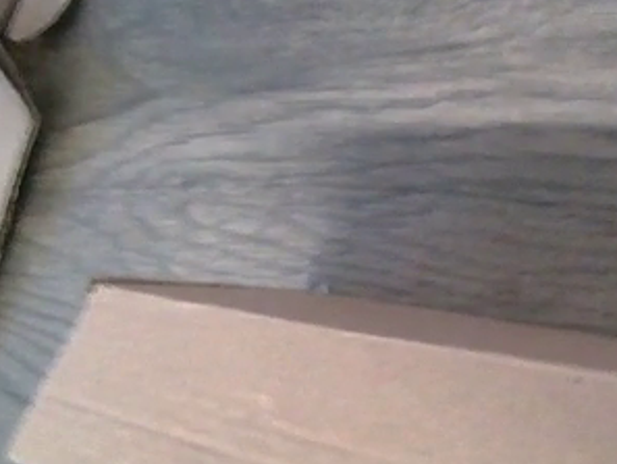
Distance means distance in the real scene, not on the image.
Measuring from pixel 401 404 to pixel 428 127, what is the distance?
5.42 inches

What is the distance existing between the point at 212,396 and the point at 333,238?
0.392ft

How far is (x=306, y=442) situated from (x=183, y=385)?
1.63 inches

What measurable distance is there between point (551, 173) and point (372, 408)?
0.113m

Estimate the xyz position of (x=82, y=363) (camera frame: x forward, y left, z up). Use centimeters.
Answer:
(22.5, 5.9, -3.5)

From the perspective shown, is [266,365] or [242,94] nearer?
[266,365]

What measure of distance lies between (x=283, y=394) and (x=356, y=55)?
16.0cm

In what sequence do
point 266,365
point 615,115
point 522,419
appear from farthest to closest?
point 615,115
point 266,365
point 522,419

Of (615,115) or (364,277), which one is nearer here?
(615,115)

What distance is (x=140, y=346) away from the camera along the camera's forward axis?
214mm

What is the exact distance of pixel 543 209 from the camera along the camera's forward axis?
24.2cm

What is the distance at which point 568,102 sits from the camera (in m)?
0.239

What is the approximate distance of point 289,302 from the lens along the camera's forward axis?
0.242 meters

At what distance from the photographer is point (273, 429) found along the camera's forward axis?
176 mm

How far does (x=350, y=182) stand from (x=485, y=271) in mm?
67

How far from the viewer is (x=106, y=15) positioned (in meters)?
0.415

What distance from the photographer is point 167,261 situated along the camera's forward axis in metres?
0.368

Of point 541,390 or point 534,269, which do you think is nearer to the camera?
point 541,390

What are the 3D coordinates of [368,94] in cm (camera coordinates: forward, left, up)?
(29.5, -2.2, 5.0)

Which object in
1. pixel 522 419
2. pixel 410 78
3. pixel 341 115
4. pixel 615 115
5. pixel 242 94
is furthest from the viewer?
pixel 242 94

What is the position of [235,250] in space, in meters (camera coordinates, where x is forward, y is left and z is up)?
(0.337, 0.028, -0.008)

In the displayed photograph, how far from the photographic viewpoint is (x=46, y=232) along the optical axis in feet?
1.432

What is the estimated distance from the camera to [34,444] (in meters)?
0.221
